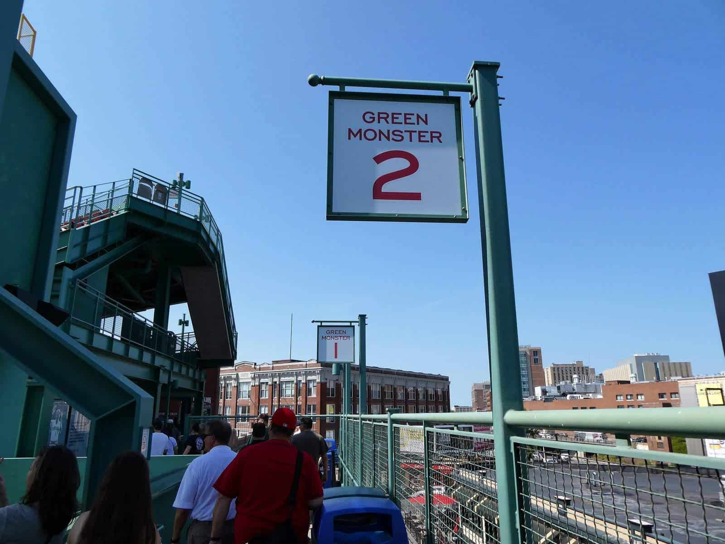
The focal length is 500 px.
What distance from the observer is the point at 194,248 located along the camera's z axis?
21875 mm

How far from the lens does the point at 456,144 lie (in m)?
3.97

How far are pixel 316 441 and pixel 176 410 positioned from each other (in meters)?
46.1

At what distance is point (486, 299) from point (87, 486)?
11.5 feet

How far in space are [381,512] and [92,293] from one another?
13.6 meters

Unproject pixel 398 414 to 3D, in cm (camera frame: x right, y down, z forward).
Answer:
(37, 146, 514)

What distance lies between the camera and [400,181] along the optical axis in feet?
12.8

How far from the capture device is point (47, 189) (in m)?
7.81

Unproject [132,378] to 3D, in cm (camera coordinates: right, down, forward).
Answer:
(-851, 393, 1848)

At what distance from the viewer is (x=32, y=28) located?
9.34m

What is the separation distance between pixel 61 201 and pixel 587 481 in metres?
8.49

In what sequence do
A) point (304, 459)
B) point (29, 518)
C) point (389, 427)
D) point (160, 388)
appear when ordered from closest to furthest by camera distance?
point (29, 518), point (304, 459), point (389, 427), point (160, 388)

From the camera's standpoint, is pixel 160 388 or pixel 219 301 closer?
pixel 160 388

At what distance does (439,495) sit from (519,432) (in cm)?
158

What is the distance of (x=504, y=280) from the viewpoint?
10.2 ft

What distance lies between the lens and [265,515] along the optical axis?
12.0 ft

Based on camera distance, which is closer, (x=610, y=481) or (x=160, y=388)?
(x=610, y=481)

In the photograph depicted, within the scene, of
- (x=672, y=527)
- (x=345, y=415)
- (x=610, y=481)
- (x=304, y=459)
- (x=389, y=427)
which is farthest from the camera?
(x=345, y=415)

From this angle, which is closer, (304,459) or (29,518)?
(29,518)

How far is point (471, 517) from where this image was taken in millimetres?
3227

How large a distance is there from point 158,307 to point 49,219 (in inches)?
654

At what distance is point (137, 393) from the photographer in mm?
4328

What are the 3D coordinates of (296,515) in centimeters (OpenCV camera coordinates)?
(-50, 184, 378)
